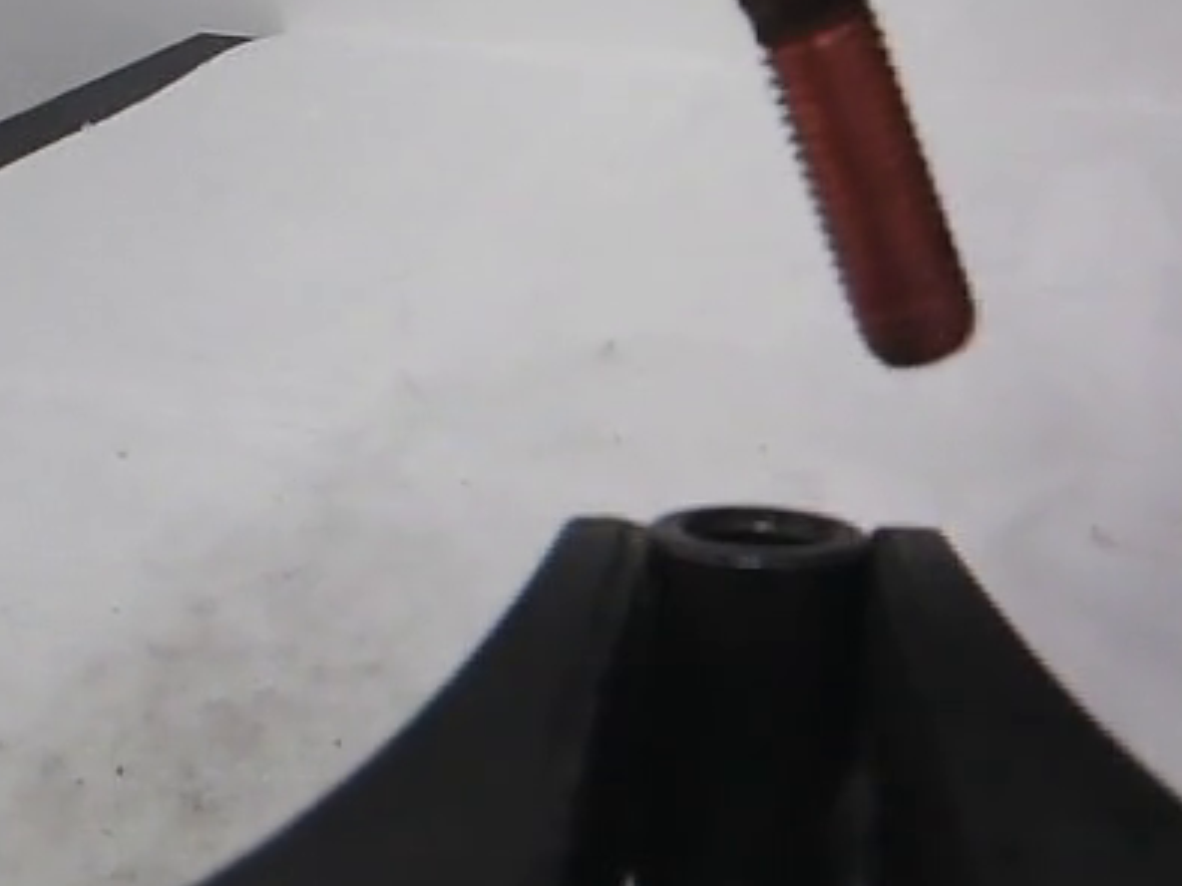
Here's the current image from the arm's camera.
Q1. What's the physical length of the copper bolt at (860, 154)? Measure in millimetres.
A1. Taking its longest dimension, the copper bolt at (860, 154) measures about 28mm.

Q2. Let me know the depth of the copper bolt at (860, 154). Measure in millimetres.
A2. The copper bolt at (860, 154) lies at roughly 111mm from the camera.

